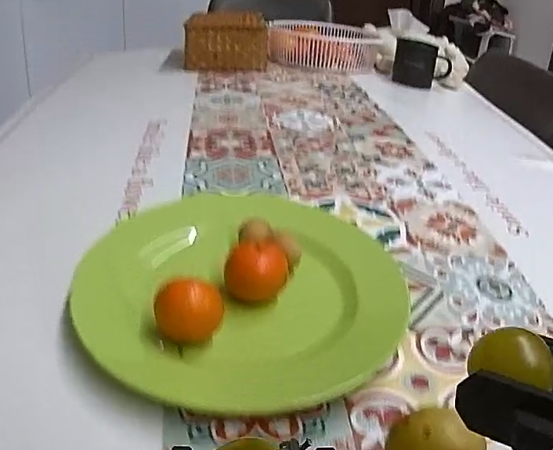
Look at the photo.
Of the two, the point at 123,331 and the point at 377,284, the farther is the point at 377,284.
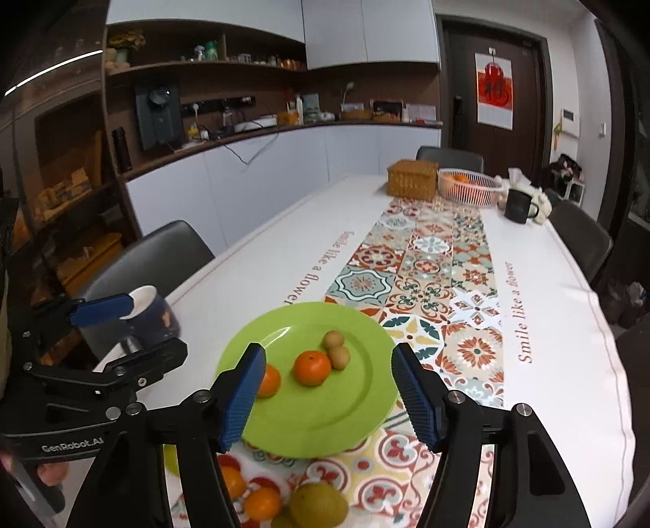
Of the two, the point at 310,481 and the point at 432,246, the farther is the point at 432,246.
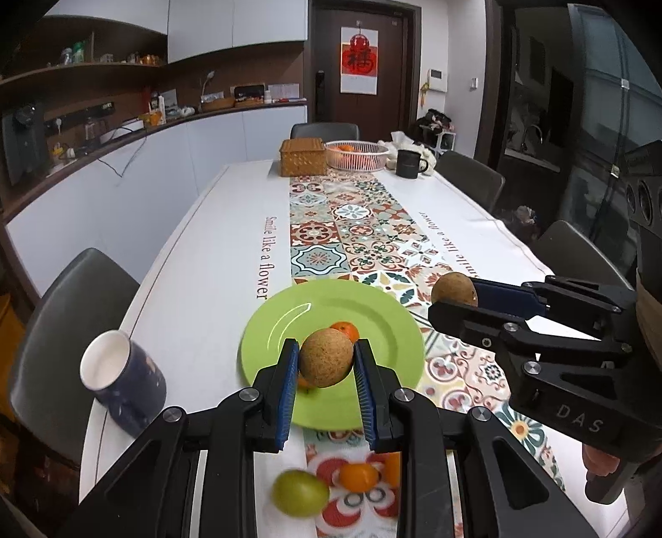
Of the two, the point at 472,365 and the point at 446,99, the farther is the point at 446,99.
